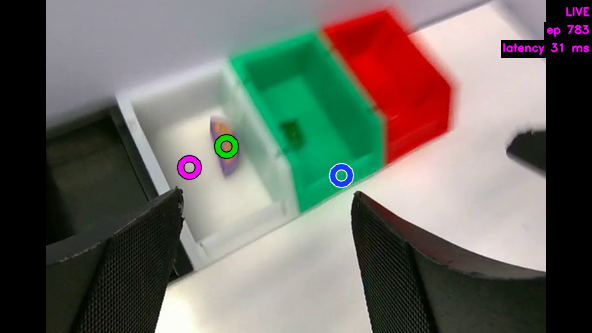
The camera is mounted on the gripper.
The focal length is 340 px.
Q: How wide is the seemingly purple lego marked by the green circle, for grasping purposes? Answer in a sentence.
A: That'd be about 1.0 inches.
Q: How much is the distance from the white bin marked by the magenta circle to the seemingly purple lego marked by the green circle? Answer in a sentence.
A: They're about 2.2 inches apart.
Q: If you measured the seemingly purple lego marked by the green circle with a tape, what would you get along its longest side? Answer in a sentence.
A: I'd put the seemingly purple lego marked by the green circle at 2.7 inches.
